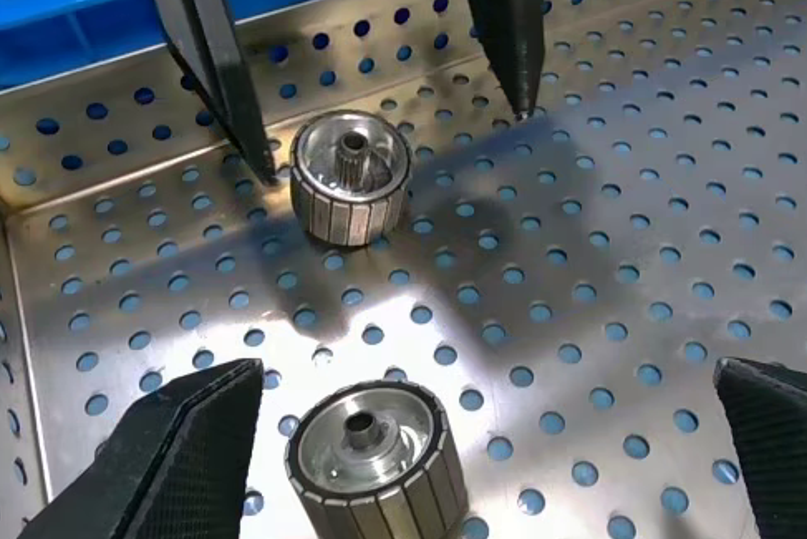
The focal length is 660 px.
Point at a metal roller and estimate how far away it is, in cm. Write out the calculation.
Position in the image: (372, 458)
Edge pixels: (300, 499), (454, 447)
Size in pixels = sqrt((454 - 300)^2 + (499 - 447)^2) = 163 px
Actual size: about 3.3 cm
Depth = focal length * actual size / size in pixels = 660 * 3.3 / 163 = 13.4 cm
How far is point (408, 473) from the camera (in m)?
0.132
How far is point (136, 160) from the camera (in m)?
0.219
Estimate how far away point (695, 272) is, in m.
0.188
